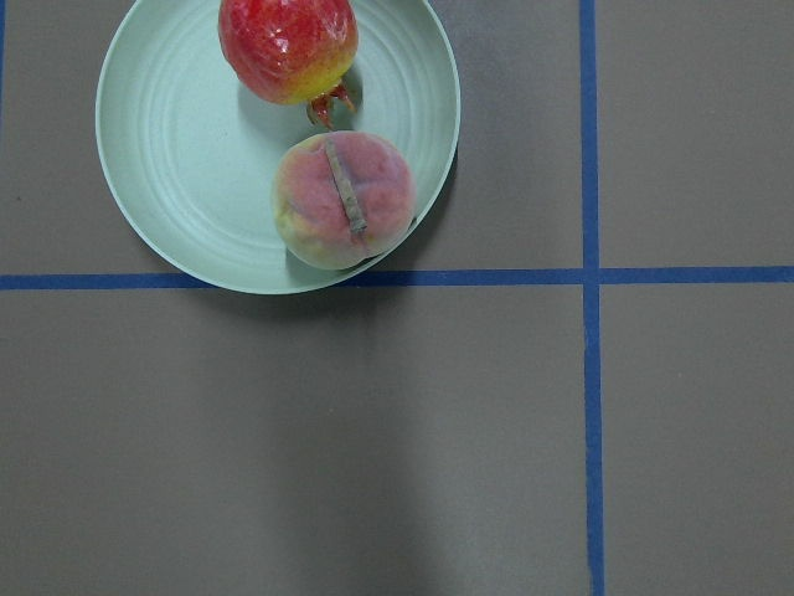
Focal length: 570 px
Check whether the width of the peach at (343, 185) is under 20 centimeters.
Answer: yes
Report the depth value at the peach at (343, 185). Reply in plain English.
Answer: The depth of the peach at (343, 185) is 0.303 meters.
